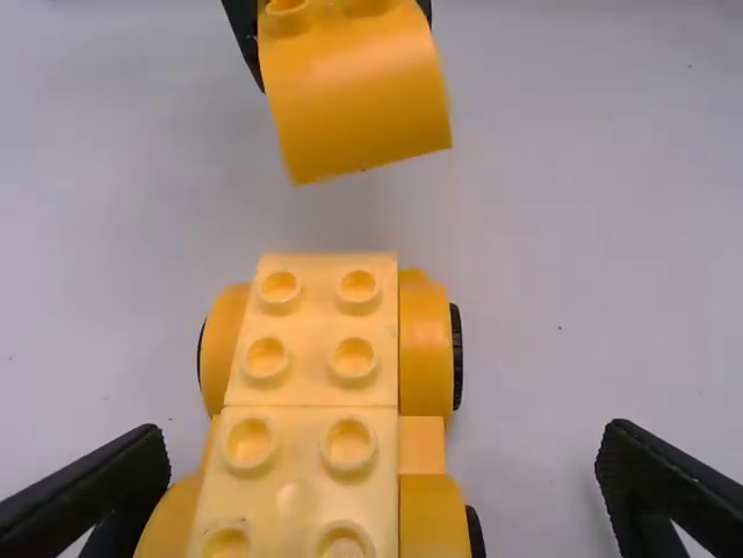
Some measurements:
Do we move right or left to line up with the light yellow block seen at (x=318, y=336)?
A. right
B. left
B
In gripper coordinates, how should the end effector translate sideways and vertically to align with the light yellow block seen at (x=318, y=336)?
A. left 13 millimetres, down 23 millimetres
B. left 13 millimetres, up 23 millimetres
B
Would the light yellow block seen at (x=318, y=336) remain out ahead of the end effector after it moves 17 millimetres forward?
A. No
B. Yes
A
